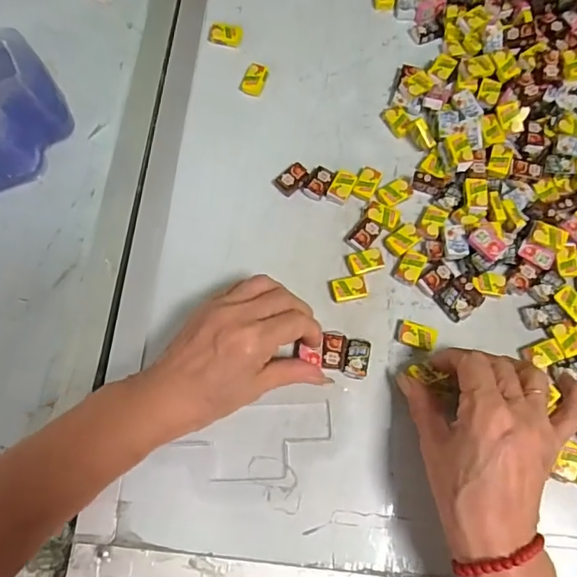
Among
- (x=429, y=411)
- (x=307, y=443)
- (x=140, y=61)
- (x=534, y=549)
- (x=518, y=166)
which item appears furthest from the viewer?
(x=140, y=61)

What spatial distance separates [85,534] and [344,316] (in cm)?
23.2

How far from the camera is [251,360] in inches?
11.59

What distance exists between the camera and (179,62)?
440 mm

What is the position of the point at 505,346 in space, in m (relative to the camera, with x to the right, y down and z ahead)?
(0.161, 0.043, 0.364)

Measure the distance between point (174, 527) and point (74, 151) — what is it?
30.8 centimetres

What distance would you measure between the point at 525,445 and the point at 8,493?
27.5 centimetres

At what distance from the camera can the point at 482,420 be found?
27.5 centimetres

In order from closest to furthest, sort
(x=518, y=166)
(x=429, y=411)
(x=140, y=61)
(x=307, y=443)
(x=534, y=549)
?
(x=534, y=549)
(x=429, y=411)
(x=307, y=443)
(x=518, y=166)
(x=140, y=61)

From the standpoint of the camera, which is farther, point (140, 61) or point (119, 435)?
point (140, 61)

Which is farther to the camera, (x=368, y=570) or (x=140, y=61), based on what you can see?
(x=140, y=61)

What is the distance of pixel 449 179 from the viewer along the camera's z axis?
15.62 inches

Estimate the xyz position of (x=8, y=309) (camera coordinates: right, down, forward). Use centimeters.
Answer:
(-21.3, 1.6, 37.2)

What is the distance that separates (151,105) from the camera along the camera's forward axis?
0.43 m

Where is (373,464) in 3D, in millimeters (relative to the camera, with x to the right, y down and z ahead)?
(59, 123, 341)

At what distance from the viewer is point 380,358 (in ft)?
1.18

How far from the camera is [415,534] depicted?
0.33m

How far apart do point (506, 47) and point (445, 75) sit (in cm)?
5.7

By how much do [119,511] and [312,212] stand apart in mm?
259

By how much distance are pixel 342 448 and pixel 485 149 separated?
0.26 metres

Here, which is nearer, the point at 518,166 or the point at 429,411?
the point at 429,411

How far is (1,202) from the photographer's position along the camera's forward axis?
400 mm

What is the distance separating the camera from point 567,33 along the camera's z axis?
0.42 m
